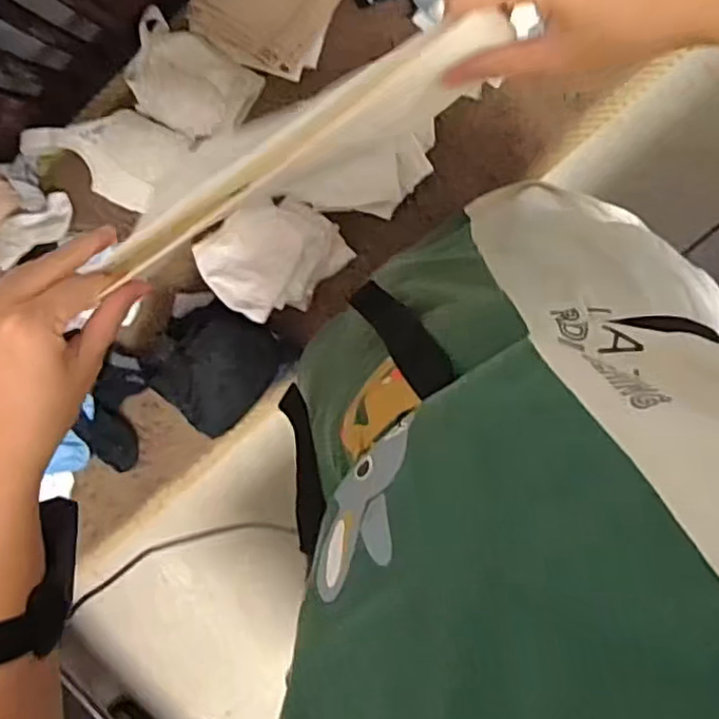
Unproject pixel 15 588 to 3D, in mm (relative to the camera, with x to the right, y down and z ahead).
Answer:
(-183, 116, 361)

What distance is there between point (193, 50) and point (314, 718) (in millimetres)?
801

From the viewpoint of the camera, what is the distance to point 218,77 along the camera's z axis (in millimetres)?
840

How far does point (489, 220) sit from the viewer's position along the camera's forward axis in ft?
2.308

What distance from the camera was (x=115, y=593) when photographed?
1500 millimetres

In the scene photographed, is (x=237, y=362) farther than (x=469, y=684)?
Yes

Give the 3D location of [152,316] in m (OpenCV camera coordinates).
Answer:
(-0.304, -0.069, 0.952)

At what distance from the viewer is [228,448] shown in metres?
1.046

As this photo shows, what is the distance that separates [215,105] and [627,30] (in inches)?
26.05

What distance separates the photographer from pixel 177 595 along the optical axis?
1537 millimetres

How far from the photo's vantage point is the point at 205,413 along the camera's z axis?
94.6 centimetres

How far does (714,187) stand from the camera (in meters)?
1.417

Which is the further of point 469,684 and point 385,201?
point 385,201

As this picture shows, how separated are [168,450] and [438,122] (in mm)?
627

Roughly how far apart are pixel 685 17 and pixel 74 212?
0.815 metres

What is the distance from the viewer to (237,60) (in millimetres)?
820

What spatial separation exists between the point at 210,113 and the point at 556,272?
0.567 m

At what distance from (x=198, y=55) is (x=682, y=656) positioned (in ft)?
2.744

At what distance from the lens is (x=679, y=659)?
0.761ft

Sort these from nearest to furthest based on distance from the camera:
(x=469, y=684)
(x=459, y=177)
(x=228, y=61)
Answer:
(x=469, y=684) → (x=228, y=61) → (x=459, y=177)

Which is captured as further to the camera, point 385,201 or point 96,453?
point 96,453

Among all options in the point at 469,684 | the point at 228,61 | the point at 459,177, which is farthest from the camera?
the point at 459,177

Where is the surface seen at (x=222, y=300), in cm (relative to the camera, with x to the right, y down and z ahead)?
(-19.0, -8.7, 90.2)
